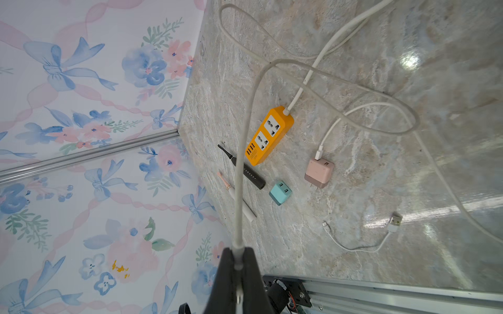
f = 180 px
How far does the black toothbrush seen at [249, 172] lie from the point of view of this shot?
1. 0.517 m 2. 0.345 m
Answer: 1
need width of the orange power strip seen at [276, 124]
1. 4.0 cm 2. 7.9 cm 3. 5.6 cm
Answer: 3
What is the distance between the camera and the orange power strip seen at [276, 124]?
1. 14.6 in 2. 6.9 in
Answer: 1
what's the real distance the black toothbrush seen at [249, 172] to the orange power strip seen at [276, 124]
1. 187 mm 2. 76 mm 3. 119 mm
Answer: 1
